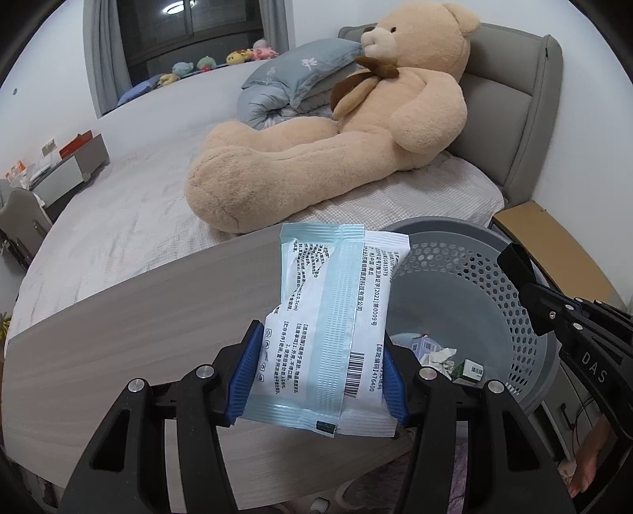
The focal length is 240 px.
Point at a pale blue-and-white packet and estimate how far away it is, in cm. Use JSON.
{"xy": [297, 390], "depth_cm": 9.1}
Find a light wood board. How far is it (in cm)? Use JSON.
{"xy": [168, 320], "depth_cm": 23.7}
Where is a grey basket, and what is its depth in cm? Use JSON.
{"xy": [451, 293], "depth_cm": 34.8}
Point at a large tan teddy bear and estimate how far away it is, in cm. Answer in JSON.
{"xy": [249, 179], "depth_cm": 37.4}
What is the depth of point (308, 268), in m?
0.115
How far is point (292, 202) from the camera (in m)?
0.468
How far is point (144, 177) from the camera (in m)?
0.811
